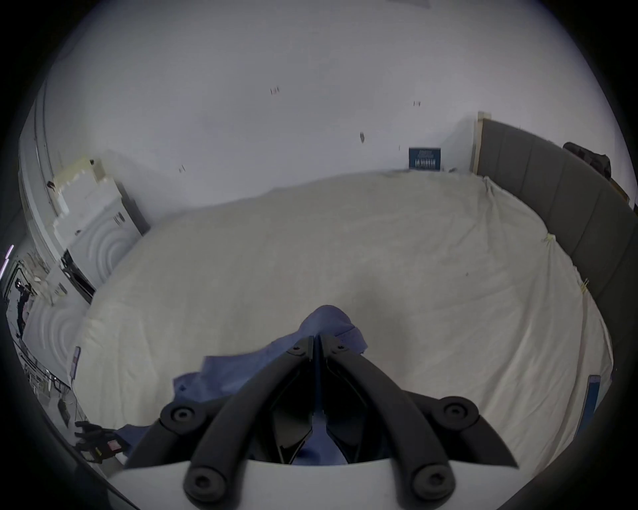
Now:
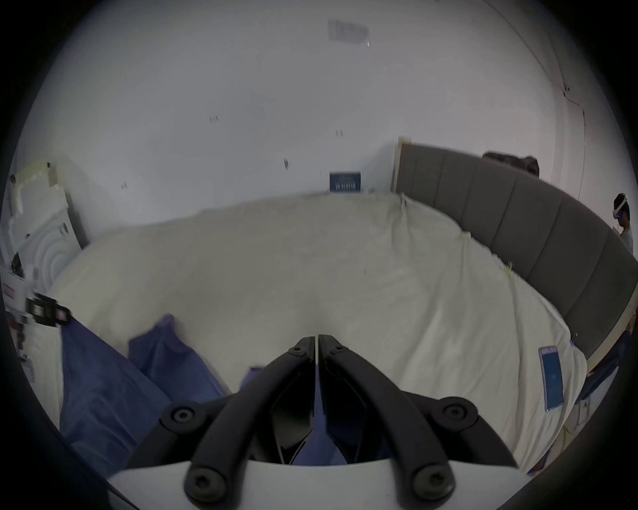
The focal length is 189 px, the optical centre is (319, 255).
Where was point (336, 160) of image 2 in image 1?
[414, 134]
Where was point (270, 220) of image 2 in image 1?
[354, 203]
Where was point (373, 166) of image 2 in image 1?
[453, 142]
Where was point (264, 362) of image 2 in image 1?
hidden
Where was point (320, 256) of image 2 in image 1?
[421, 254]
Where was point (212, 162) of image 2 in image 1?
[277, 137]
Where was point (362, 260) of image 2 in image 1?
[463, 261]
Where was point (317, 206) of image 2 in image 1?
[403, 187]
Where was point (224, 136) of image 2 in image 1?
[288, 110]
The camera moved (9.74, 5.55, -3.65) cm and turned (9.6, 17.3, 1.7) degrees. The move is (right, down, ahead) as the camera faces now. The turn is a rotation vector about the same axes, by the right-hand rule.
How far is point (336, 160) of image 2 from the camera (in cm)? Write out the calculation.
In image 1: (414, 134)
Lens distortion: too large to triangulate
Estimated depth ≈ 90.6 cm
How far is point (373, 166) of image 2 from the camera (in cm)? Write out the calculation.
In image 1: (453, 142)
Lens distortion: too large to triangulate
Estimated depth ≈ 96.1 cm
